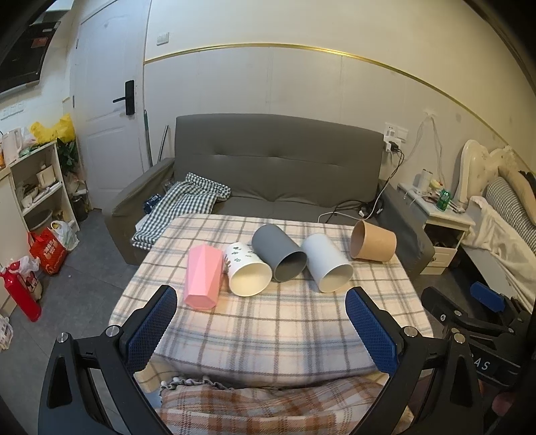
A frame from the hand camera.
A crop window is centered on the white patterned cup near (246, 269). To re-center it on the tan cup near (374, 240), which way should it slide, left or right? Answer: Right.
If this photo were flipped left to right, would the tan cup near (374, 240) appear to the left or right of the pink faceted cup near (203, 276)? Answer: Left.
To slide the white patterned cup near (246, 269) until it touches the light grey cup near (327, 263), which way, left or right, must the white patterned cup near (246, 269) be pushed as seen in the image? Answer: Right.
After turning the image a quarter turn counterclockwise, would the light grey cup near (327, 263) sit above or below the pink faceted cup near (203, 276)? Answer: Above.
